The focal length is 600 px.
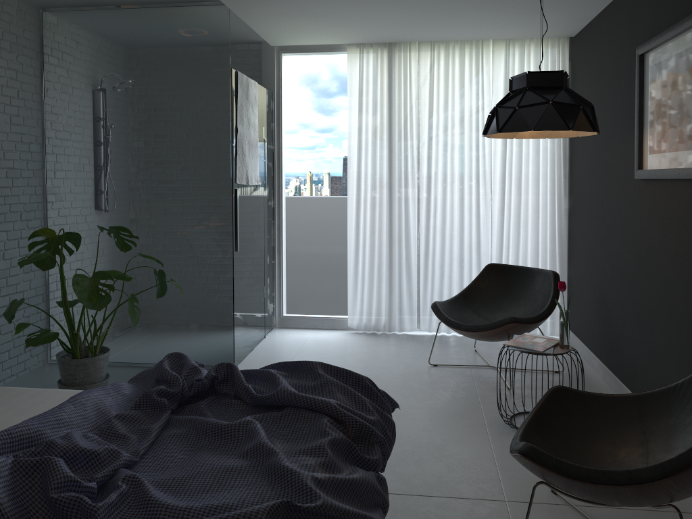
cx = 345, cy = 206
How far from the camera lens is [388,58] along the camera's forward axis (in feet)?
16.6

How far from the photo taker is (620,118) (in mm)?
3668

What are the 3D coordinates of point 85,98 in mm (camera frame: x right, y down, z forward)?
(-1850, -766, 4239)

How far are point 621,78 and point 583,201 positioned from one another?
3.71 ft

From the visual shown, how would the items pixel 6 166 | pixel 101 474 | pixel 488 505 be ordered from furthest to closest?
pixel 6 166
pixel 488 505
pixel 101 474

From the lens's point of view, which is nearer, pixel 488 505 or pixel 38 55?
pixel 488 505

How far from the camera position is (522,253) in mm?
5032

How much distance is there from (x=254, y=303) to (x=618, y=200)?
8.94 feet

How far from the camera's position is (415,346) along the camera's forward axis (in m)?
4.78

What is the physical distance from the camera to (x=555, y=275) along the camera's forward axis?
416 centimetres

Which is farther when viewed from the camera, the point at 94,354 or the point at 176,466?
the point at 94,354

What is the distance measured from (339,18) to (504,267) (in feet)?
7.24

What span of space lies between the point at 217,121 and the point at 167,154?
1.41ft

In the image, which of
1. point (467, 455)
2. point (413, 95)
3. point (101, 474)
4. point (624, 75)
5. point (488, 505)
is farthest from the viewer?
point (413, 95)

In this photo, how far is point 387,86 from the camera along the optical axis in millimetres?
5114

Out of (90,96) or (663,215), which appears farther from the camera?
(90,96)

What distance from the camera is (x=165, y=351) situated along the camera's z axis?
4.25 meters

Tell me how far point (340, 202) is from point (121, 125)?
1958 millimetres

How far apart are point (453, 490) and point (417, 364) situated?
5.74ft

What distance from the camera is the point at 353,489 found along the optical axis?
5.30 feet

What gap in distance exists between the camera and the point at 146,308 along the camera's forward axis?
4.25 meters

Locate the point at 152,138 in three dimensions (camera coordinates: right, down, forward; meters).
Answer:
(-1.36, -0.47, 4.19)

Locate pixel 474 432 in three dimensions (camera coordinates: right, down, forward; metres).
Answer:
(0.67, 1.19, 3.14)
